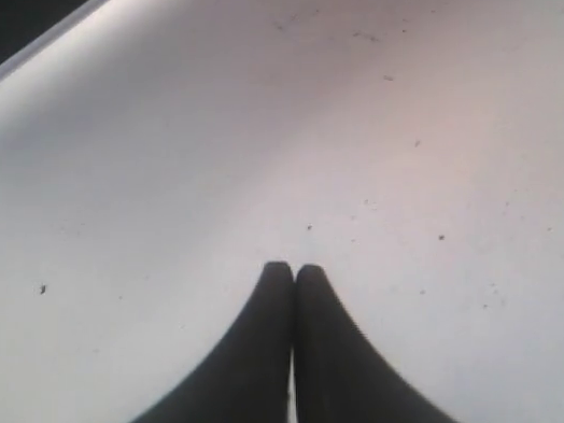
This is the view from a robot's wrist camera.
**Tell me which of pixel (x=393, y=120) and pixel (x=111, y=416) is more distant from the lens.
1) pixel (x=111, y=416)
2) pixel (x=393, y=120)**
2) pixel (x=393, y=120)

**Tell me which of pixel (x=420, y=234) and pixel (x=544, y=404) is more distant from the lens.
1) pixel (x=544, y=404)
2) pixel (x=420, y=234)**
2) pixel (x=420, y=234)

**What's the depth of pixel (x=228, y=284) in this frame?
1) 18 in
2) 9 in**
2) 9 in

